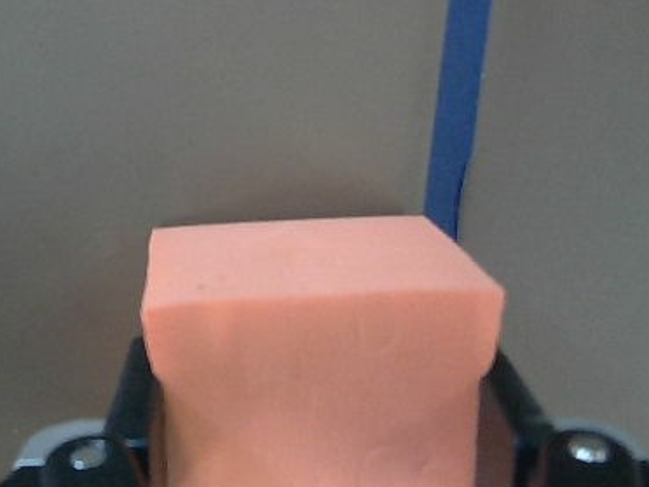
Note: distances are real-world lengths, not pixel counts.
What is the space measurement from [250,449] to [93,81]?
0.089 meters

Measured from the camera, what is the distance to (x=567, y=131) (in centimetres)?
19.6

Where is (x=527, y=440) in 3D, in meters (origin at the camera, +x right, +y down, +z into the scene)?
(0.030, 0.029, 0.126)

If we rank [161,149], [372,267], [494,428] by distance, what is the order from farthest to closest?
[161,149]
[372,267]
[494,428]

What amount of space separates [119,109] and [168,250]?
35mm

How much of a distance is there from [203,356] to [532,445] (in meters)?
0.055

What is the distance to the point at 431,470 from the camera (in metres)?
0.151

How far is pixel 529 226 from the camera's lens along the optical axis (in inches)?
7.87

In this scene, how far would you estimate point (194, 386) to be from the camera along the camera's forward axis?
0.143 metres

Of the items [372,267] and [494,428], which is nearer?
[494,428]

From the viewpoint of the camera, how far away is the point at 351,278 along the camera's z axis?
0.506ft

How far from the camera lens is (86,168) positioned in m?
0.185

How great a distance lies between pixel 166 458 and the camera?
14.3 cm

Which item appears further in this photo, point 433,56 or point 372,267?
point 433,56

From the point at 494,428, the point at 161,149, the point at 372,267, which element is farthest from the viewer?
the point at 161,149

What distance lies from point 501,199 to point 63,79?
105 mm

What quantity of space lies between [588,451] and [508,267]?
86mm

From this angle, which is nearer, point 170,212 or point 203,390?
point 203,390

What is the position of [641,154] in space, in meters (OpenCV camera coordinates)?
(0.075, -0.021, 0.200)

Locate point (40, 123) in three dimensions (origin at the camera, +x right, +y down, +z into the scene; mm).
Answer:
(-65, -27, 180)

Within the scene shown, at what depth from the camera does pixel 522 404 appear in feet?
0.442

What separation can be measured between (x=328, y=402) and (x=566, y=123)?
0.093m

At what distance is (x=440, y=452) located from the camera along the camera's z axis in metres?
0.151
